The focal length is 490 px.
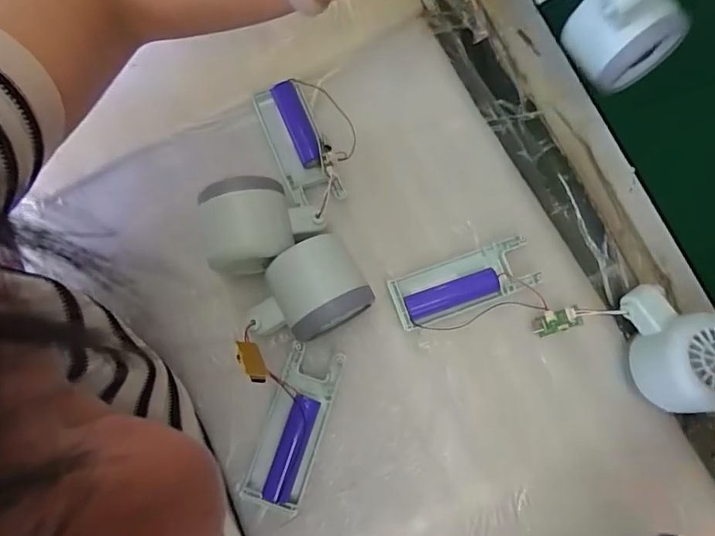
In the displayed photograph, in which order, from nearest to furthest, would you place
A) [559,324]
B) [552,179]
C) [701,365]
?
[701,365]
[559,324]
[552,179]

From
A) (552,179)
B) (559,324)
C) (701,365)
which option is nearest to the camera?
(701,365)

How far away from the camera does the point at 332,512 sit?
0.315 meters

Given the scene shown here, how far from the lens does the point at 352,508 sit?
31.5 cm

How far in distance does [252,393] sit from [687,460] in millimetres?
289

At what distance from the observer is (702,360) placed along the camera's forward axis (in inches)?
11.17

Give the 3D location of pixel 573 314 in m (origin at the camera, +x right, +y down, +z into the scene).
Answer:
(0.143, 0.031, 0.323)

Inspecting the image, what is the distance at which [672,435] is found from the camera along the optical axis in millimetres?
318

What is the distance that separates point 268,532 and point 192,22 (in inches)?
12.94

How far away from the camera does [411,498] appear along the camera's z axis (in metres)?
0.317

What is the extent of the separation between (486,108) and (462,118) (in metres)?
0.020

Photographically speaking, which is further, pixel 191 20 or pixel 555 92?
pixel 555 92

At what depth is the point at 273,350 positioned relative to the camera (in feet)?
1.131

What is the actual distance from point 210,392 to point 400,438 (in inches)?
5.30

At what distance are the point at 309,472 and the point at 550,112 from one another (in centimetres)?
31.8

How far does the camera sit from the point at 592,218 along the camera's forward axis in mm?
361

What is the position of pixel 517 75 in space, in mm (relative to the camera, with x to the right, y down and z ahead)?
(126, -152, 386)

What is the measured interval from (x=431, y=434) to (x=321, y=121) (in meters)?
0.246

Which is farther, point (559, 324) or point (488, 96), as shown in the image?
point (488, 96)

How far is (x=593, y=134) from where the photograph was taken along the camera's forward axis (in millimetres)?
375

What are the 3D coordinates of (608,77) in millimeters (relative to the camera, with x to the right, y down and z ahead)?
(167, -127, 325)

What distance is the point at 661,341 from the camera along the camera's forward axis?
29.9 centimetres

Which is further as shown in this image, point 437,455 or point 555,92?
point 555,92
